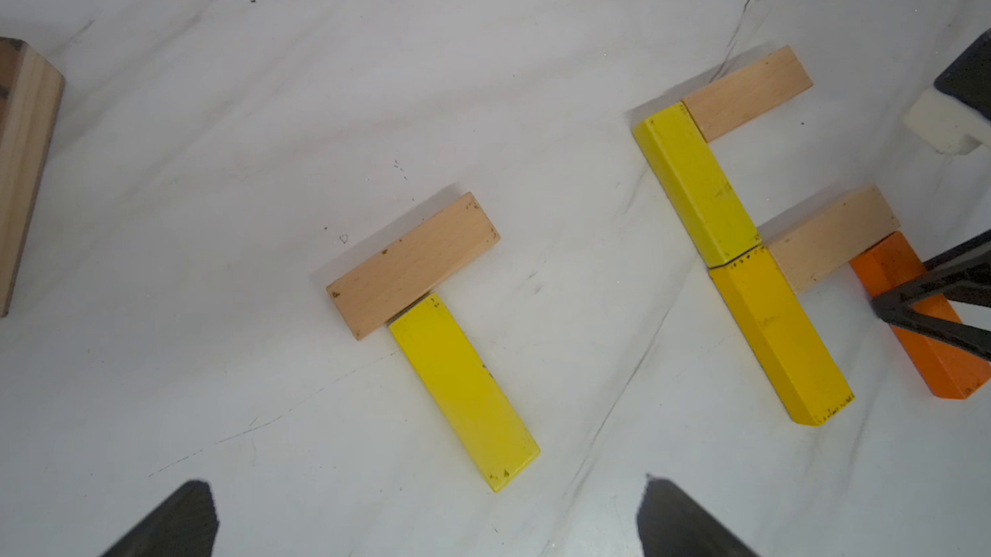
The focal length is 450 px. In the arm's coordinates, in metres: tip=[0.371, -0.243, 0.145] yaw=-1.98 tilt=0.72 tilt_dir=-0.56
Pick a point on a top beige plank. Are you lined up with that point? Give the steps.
Top beige plank: at (746, 92)
Where the gripper would land if lowered straight down: (397, 430)
Gap right in the image ≈ 0.210 m
Gap up in the image ≈ 0.179 m
Image right, in the arm's axes = (cos(yaw), sin(yaw)) = (cos(-1.98), sin(-1.98)) = (-0.398, -0.917)
Image up, in the arm's axes = (-sin(yaw), cos(yaw)) = (0.917, -0.398)
Move = gap right × image right + gap up × image up = 0.210 × (-0.398, -0.917) + 0.179 × (0.917, -0.398) = (0.081, -0.264) m
Goal = tip + move = (0.371, -0.243) + (0.081, -0.264) = (0.452, -0.507) m
Length of the move = √(0.081² + (-0.264)²) = 0.276 m
Lined up (within 0.02 m)? 0.276 ≥ 0.02, so no
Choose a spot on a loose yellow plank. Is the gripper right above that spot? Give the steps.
Loose yellow plank: at (464, 391)
Where the gripper would land if lowered straight down: (397, 430)
Gap right in the image ≈ 0.032 m
Gap up in the image ≈ 0.017 m
Image right, in the arm's axes = (cos(yaw), sin(yaw)) = (cos(-1.98), sin(-1.98)) = (-0.398, -0.917)
Image up, in the arm's axes = (-sin(yaw), cos(yaw)) = (0.917, -0.398)
Move = gap right × image right + gap up × image up = 0.032 × (-0.398, -0.917) + 0.017 × (0.917, -0.398) = (0.003, -0.036) m
Goal = tip + move = (0.371, -0.243) + (0.003, -0.036) = (0.374, -0.279) m
Length of the move = √(0.003² + (-0.036)²) = 0.036 m
Lined up (within 0.02 m)? 0.036 ≥ 0.02, so no
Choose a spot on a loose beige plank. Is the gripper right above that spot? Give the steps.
Loose beige plank: at (411, 262)
Where the gripper would land if lowered straight down: (397, 430)
Gap right in the image ≈ 0.006 m
Gap up in the image ≈ 0.077 m
Image right, in the arm's axes = (cos(yaw), sin(yaw)) = (cos(-1.98), sin(-1.98)) = (-0.398, -0.917)
Image up, in the arm's axes = (-sin(yaw), cos(yaw)) = (0.917, -0.398)
Move = gap right × image right + gap up × image up = 0.006 × (-0.398, -0.917) + 0.077 × (0.917, -0.398) = (0.068, -0.036) m
Goal = tip + move = (0.371, -0.243) + (0.068, -0.036) = (0.439, -0.279) m
Length of the move = √(0.068² + (-0.036)²) = 0.077 m
Lined up (within 0.02 m)? 0.077 ≥ 0.02, so no
